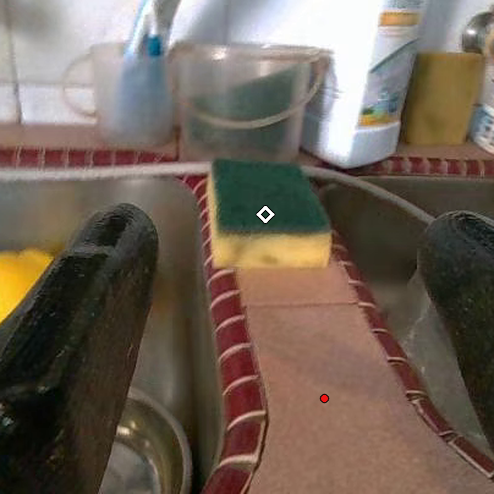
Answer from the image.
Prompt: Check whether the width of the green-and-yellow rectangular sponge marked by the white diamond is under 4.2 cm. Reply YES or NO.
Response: NO

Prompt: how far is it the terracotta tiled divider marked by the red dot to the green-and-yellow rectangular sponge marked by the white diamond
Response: 11.4 cm

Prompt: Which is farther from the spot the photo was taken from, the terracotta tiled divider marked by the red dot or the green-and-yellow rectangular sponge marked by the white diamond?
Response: the green-and-yellow rectangular sponge

